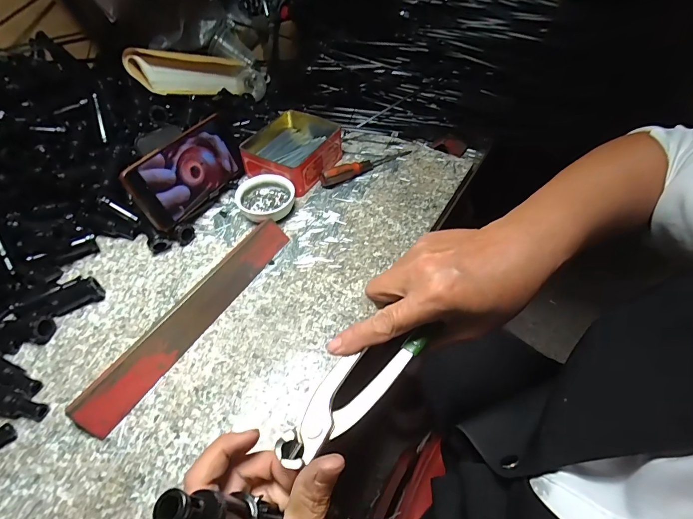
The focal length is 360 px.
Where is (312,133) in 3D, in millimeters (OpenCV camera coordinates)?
(-53, -196, 568)

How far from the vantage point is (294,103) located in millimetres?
634

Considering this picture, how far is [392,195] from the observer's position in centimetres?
49.6

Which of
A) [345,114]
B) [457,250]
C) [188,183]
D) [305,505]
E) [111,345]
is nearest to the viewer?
[305,505]

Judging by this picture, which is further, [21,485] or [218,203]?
[218,203]

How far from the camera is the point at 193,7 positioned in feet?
2.053

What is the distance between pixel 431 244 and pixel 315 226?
0.226 m

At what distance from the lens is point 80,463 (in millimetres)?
291

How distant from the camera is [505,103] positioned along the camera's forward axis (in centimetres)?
54.3

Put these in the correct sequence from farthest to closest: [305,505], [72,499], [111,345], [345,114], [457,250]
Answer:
[345,114] > [111,345] > [72,499] > [457,250] > [305,505]

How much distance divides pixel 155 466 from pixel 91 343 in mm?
147

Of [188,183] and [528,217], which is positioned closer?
[528,217]

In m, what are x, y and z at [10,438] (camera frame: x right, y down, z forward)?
(-0.278, 0.148, 0.302)

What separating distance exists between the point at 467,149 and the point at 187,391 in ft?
1.747

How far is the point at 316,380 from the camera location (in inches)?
12.90

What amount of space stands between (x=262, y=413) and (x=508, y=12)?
658 mm

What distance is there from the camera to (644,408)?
8.65 inches

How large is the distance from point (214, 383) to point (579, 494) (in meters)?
0.283

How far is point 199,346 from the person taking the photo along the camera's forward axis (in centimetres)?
35.6

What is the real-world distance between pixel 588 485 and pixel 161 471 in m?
0.298

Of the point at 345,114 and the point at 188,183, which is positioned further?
the point at 345,114

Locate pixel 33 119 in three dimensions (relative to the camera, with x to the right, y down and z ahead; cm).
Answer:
(-37.8, -16.9, 44.0)

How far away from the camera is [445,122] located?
0.572 metres
